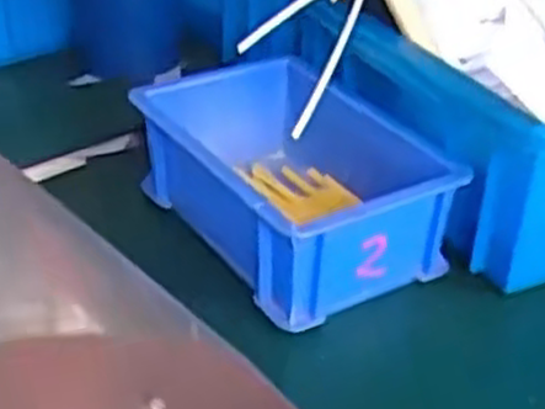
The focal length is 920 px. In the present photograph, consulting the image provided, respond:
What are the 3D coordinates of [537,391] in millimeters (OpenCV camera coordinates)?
(104, 73, 355)

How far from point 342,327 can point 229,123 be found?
5.44 inches

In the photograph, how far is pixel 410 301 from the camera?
1.329 ft

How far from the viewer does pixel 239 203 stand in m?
0.366

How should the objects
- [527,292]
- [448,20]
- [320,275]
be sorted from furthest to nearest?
1. [448,20]
2. [527,292]
3. [320,275]

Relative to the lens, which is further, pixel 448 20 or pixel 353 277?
pixel 448 20

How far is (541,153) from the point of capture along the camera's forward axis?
1.158ft

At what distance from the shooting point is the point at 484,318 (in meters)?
0.397

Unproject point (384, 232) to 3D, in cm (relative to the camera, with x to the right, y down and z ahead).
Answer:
(4.7, 1.2, 38.4)

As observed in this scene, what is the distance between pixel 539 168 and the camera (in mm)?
359

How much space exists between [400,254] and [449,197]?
0.032 metres

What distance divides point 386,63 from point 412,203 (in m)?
0.077

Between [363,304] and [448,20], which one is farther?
[448,20]

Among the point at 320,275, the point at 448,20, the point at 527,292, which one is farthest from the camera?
the point at 448,20

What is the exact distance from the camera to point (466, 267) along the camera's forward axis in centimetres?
41.8

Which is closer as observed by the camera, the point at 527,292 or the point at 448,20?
the point at 527,292

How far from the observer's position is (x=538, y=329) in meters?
0.392

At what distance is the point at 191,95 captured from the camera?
45.7 centimetres

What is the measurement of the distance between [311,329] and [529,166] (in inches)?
4.27

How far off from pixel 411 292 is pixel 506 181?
0.226ft

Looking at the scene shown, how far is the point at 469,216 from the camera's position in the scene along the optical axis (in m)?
0.409

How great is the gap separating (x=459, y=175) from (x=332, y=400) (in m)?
0.111

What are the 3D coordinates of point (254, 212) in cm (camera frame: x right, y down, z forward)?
(-0.7, 0.3, 36.4)
